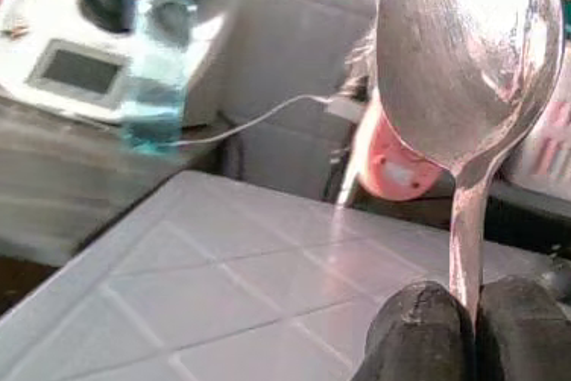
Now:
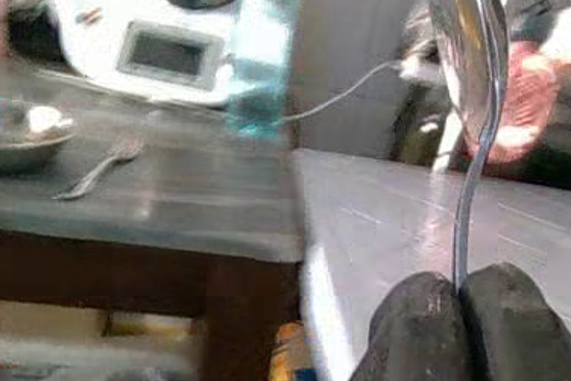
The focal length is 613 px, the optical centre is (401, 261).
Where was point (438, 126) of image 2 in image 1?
[341, 160]
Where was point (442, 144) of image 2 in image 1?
[345, 179]
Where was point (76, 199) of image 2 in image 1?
out of view
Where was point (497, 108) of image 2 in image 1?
moved
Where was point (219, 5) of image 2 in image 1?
hidden
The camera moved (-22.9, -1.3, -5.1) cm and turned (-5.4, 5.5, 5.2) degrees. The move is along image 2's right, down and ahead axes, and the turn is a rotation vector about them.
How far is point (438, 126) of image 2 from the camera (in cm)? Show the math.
Match in image 1: (341, 160)
Lens distortion: small
With the camera's turn undone = (341, 160) rotated by (5.4, -5.5, -5.2) degrees = (267, 106)
Shift in x = 267 - 438 = -171 px
Pixels from centre = 267 - 401 = -134 px
Depth = (focal length * move right - pixels from centre * move ahead) / shift = (613 * (-22.9) - (-134) * (-5.1)) / (-171) = (-14037.7 - 683.4) / (-171) = -14721.1 / (-171) = 86.1 cm
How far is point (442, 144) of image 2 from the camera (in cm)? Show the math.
Match in image 1: (345, 179)
Lens distortion: small
With the camera's turn undone = (345, 179) rotated by (5.4, -5.5, -5.2) degrees = (273, 126)
Shift in x = 273 - 442 = -169 px
Pixels from centre = 273 - 401 = -128 px
Depth = (focal length * move right - pixels from centre * move ahead) / shift = (613 * (-22.9) - (-128) * (-5.1)) / (-169) = (-14037.7 - 652.8) / (-169) = -14690.5 / (-169) = 86.9 cm
